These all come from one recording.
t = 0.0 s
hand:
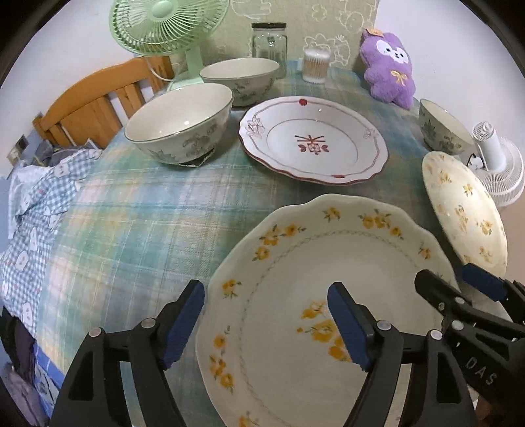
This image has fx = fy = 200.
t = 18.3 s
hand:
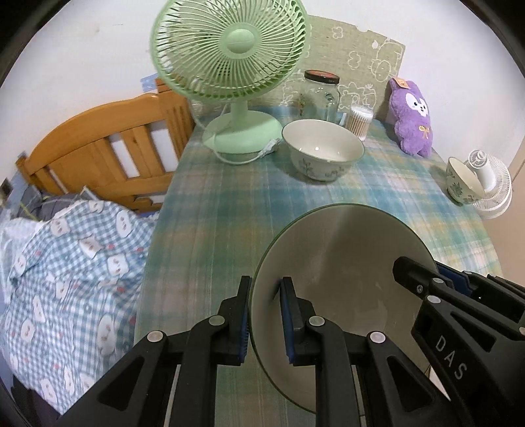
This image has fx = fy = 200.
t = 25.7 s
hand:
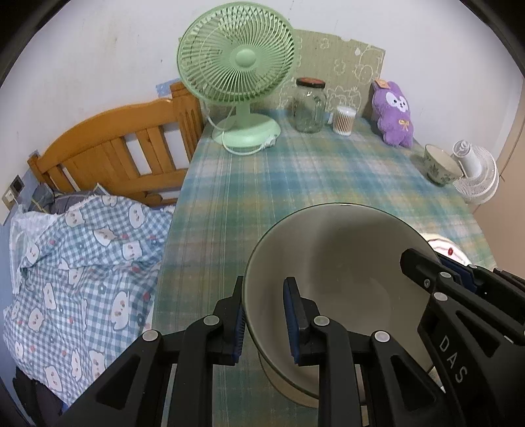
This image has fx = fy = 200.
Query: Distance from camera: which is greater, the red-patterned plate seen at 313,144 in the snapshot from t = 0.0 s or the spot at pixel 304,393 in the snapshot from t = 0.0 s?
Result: The red-patterned plate seen at 313,144 in the snapshot from t = 0.0 s
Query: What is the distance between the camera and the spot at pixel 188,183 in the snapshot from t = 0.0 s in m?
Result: 0.208 m
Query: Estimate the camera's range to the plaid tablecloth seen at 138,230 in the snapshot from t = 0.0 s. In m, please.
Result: 0.182 m
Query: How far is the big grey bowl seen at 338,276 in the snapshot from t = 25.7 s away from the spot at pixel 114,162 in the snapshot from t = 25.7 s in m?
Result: 0.809 m
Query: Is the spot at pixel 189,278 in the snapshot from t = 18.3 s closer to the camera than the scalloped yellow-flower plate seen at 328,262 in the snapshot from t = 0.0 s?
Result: No
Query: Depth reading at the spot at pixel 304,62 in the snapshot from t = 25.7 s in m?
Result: 0.407 m
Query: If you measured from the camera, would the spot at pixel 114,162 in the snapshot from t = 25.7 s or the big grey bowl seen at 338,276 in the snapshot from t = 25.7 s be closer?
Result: The big grey bowl seen at 338,276 in the snapshot from t = 25.7 s
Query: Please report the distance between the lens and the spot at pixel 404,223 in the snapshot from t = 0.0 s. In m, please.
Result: 0.141 m
